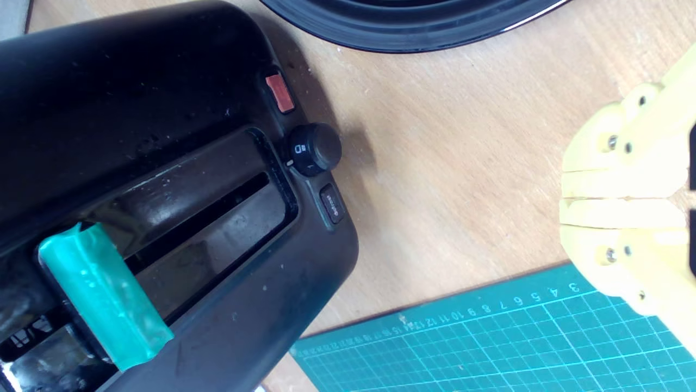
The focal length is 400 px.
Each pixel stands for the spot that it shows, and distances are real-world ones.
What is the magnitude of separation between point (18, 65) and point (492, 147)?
271 mm

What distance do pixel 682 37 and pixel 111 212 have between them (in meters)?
0.296

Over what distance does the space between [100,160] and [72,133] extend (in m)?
0.017

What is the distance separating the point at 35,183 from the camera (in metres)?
0.174

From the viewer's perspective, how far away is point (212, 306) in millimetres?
226

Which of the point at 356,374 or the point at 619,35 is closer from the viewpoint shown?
the point at 619,35

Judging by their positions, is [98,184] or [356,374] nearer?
[98,184]

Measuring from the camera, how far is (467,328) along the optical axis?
0.360 metres

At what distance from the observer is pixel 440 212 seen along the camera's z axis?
12.68 inches

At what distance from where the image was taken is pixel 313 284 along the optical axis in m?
0.294

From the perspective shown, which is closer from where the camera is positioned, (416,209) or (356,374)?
(416,209)

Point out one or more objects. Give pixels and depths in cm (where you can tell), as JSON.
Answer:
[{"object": "small red button", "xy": [279, 92], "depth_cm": 29.4}, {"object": "dark oblong button", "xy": [331, 204], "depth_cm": 31.5}, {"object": "lever", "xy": [103, 297]}, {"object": "round black dial", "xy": [314, 149], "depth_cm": 28.2}]

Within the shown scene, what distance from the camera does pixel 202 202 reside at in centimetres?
23.3

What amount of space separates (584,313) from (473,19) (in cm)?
21.9

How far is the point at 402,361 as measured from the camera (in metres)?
0.435

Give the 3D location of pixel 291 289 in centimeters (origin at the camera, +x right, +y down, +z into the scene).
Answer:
(-3.1, 5.7, 27.5)

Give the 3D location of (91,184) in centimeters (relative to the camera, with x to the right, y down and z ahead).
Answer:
(-11.6, -1.1, 19.1)

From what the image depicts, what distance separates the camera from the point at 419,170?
315 millimetres
